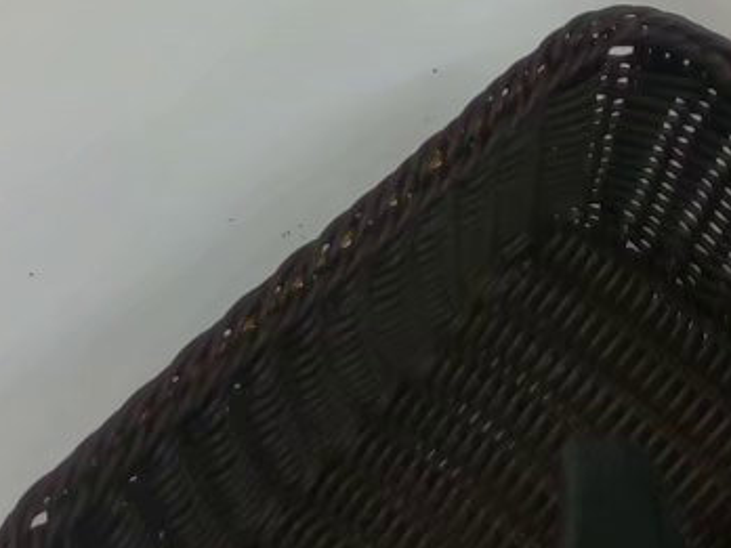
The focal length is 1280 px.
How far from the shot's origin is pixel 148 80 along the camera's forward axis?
0.578 meters

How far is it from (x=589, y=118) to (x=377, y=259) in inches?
4.36

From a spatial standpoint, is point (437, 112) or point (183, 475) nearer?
point (183, 475)

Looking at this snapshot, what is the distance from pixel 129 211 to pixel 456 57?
6.60 inches

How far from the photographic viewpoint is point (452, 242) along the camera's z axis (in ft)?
1.491

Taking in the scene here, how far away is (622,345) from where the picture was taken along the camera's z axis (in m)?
0.485

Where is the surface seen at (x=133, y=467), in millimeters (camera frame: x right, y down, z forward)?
(-67, 56, 376)

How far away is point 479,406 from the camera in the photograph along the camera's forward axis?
47.0cm

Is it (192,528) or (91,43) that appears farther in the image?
(91,43)

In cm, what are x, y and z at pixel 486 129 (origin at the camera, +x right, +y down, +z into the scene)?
(4.1, -4.9, 43.5)

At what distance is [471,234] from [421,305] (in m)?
0.032

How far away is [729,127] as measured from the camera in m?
0.450

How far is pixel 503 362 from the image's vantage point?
0.481 metres

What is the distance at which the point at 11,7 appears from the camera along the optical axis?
600 millimetres

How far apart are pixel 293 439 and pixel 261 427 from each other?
0.022m

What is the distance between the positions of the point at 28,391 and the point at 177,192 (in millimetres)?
107

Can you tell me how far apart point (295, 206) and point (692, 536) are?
210 millimetres

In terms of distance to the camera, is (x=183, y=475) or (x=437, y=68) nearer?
(x=183, y=475)

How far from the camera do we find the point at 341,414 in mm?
454

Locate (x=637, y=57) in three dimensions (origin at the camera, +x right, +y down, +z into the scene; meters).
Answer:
(0.097, -0.077, 0.456)

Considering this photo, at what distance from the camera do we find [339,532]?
446mm
